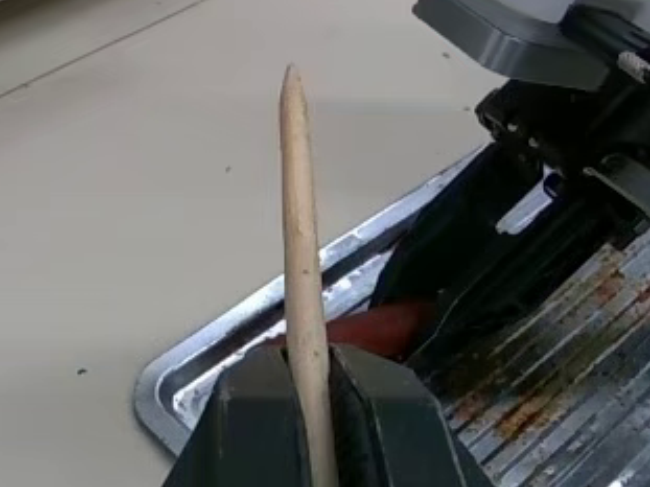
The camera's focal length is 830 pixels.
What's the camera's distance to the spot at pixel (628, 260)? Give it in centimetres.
29.5 cm
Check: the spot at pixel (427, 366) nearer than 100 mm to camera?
No
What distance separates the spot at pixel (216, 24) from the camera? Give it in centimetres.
39.4 cm
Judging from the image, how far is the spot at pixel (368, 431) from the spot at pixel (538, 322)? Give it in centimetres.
20.8 cm
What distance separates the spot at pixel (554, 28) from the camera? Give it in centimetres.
20.5 cm
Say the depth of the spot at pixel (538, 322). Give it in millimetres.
271 mm
